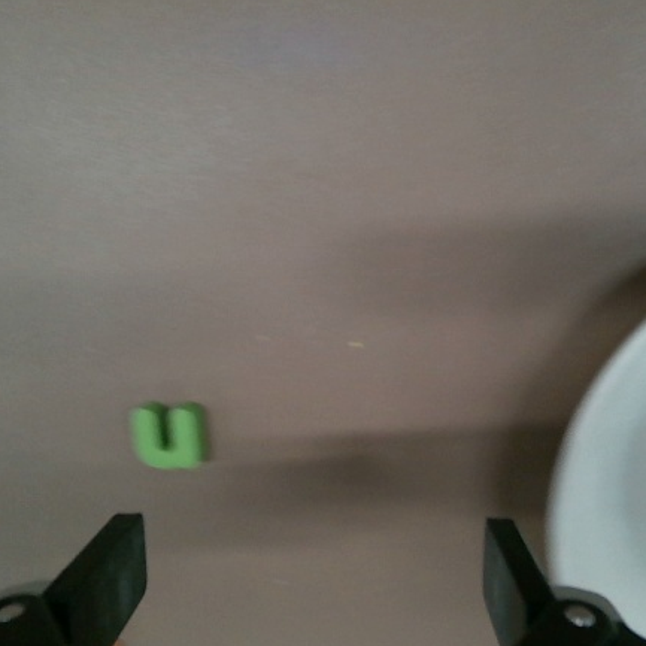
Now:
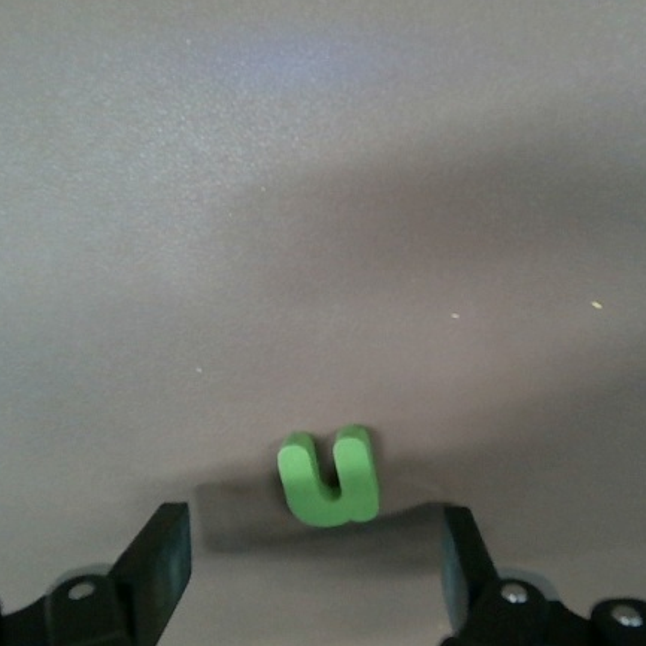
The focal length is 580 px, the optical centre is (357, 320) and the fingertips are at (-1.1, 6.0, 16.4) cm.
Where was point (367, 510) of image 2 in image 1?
[189, 461]
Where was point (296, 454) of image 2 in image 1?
[145, 415]
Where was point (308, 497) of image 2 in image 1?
[150, 447]
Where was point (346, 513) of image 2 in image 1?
[177, 461]
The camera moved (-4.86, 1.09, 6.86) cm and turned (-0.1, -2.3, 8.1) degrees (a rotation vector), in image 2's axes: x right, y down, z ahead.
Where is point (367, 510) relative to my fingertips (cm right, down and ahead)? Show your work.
Same point in image 1: (189, 461)
Lens distortion: small
With the camera's turn undone = (189, 461) rotated by (0.1, 2.3, -8.1) degrees = (235, 479)
Shift in x = 235 - 367 = -132 px
Pixels from centre = 235 - 357 = -122 px
Depth = (focal length * move right - pixels from centre * move ahead) / shift = (580 * (-4.86) - (-122) * 6.86) / (-132) = (-2818.8 - (-836.92)) / (-132) = -1981.88 / (-132) = 15.0 cm
Right of the camera = (x - centre x) * depth / focal length = (367 - 357) * 15.0 / 580 = 0.3 cm
Down from the camera = (y - centre y) * depth / focal length = (510 - 320) * 15.0 / 580 = 4.9 cm
Offset = (right, down, depth) - fingertips = (0.3, 4.9, 15.0) - (-1.1, 6.0, 16.4) = (1.4, -1.1, -1.4) cm
Between the fingers? maybe
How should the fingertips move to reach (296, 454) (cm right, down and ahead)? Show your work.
Same point in image 1: (145, 415)
Lens distortion: small
With the camera's turn undone = (145, 415) rotated by (0.1, 2.3, -8.1) degrees = (186, 440)
Shift in x = 186 - 296 = -110 px
Pixels from centre = 186 - 357 = -171 px
Depth = (focal length * move right - pixels from centre * move ahead) / shift = (580 * (-4.86) - (-171) * 6.86) / (-110) = (-2818.8 - (-1173.06)) / (-110) = -1645.74 / (-110) = 15.0 cm
Right of the camera = (x - centre x) * depth / focal length = (296 - 357) * 15.0 / 580 = -1.6 cm
Down from the camera = (y - centre y) * depth / focal length = (454 - 320) * 15.0 / 580 = 3.5 cm
Offset = (right, down, depth) - fingertips = (-1.6, 3.5, 15.0) - (-1.1, 6.0, 16.4) = (-0.5, -2.5, -1.4) cm
Between the fingers? no
